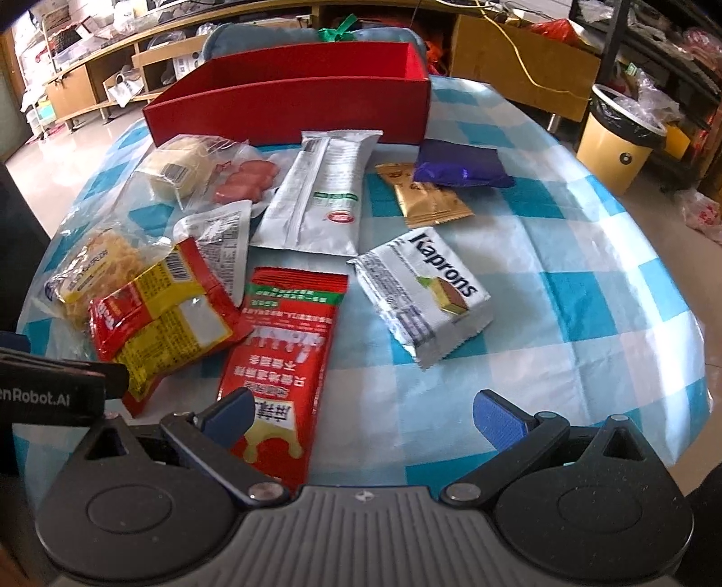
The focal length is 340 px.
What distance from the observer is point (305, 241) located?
21.1 centimetres

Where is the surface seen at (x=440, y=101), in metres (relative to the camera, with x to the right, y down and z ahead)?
(0.097, -0.270, 0.357)

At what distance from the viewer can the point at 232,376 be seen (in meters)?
0.171

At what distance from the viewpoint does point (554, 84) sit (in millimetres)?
670

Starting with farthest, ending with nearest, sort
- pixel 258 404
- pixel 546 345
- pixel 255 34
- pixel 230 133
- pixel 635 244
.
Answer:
pixel 255 34
pixel 230 133
pixel 635 244
pixel 546 345
pixel 258 404

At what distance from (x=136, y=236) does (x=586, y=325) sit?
340mm

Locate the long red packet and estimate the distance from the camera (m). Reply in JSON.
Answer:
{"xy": [282, 353], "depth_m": 0.176}

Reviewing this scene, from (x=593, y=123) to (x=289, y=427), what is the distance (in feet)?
3.420

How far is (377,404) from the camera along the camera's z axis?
172mm

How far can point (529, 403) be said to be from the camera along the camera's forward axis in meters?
0.171

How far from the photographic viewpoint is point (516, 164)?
0.929 ft

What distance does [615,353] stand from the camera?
0.184 meters

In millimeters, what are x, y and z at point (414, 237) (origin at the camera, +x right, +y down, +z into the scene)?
(31, -48, 204)

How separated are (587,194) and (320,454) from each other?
318mm

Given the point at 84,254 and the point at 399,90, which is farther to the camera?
the point at 399,90

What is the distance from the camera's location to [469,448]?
6.29 inches

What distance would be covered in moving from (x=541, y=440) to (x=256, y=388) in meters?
0.139
